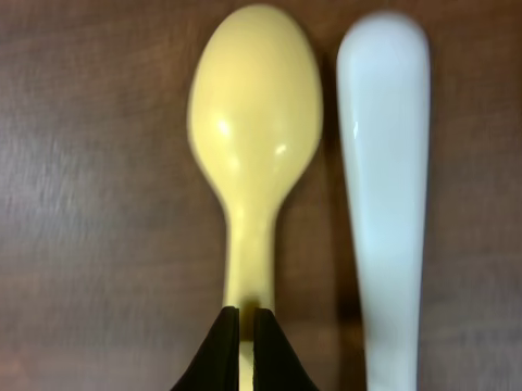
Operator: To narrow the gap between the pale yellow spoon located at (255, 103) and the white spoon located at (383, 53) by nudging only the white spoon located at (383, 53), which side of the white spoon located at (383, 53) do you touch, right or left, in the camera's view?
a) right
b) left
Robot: a)
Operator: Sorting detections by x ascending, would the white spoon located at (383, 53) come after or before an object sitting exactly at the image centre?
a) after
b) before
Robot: a)
